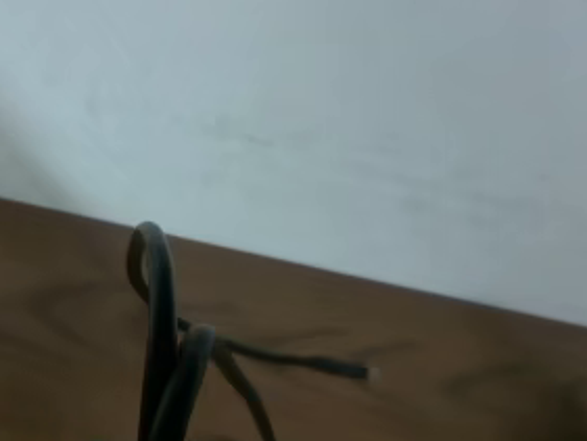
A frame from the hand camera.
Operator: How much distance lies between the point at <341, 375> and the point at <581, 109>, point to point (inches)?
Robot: About 11.3 in, straight-line.
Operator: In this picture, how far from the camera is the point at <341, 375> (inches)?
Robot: 24.9 in from the camera.
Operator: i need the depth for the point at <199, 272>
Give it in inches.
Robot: 24.9 in.
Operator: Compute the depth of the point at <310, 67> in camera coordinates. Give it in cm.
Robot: Looks like 50.9 cm.
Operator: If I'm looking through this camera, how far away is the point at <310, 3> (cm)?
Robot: 46.9 cm or so.
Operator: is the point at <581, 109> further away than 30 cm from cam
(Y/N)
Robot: Y.
